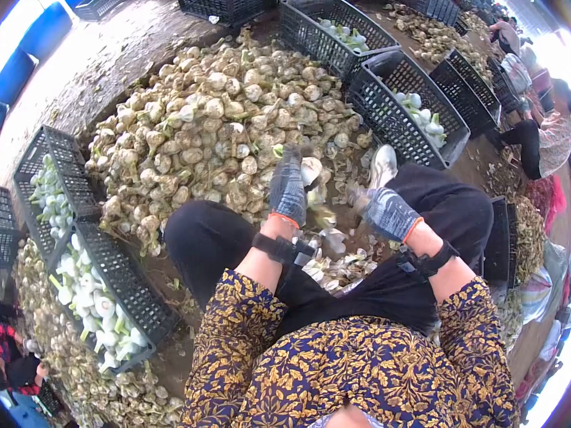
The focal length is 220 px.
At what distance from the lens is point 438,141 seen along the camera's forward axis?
691 millimetres

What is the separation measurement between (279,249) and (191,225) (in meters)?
0.142

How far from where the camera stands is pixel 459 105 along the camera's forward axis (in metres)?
0.794

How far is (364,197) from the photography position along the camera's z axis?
0.994ft

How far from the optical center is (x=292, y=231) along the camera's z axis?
336 mm

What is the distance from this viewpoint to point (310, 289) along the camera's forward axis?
43.1 cm

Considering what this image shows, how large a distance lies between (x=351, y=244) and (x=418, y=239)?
482 millimetres

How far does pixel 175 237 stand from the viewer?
12.65 inches

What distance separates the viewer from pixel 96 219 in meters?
0.537

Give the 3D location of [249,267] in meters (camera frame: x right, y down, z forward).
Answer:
(-0.051, 0.077, 0.307)

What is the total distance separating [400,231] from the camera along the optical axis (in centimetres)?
27.4

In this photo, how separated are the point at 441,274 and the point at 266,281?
0.855ft

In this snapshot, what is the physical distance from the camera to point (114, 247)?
571 mm

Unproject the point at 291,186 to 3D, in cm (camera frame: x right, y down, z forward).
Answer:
(0.9, -4.0, 31.8)

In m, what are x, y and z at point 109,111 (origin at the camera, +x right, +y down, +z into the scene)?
(-0.722, -0.422, 0.609)

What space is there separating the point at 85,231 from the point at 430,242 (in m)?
0.816
